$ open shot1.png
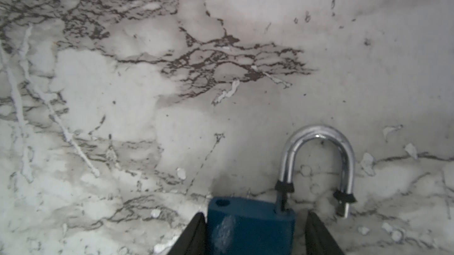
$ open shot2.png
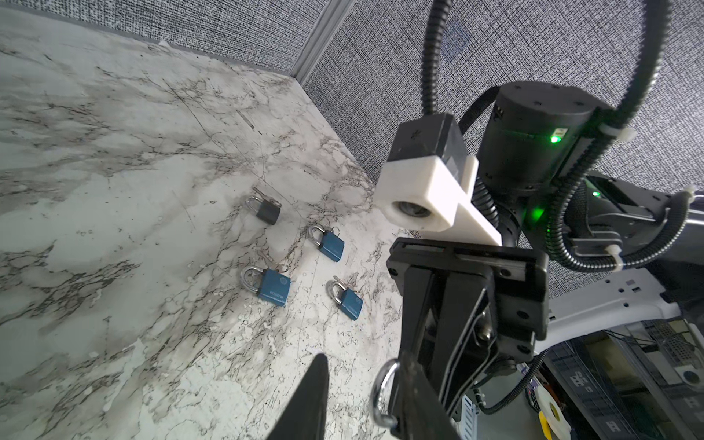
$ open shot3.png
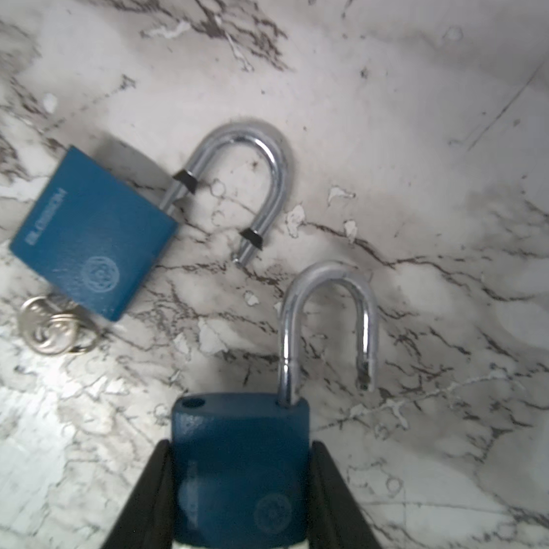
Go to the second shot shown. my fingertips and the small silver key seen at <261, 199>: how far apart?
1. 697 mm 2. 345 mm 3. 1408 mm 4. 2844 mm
2.
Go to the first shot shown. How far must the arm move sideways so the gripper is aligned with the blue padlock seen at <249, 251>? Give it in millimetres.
3 mm left
